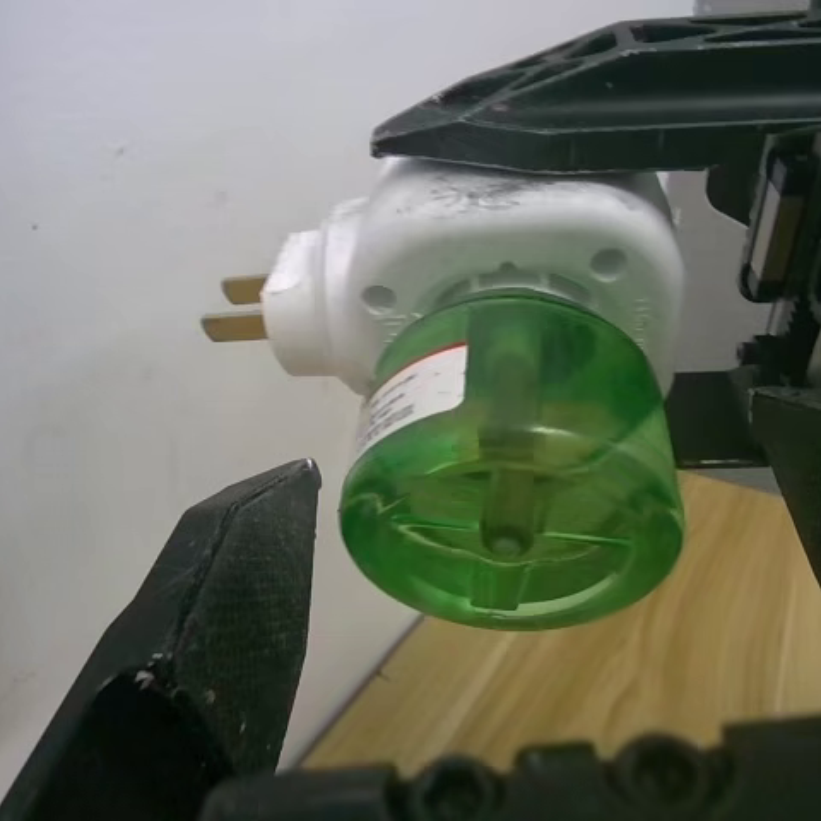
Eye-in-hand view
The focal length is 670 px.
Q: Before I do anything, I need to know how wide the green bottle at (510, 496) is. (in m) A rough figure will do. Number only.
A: 0.04
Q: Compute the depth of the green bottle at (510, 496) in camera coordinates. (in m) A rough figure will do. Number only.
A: 0.09
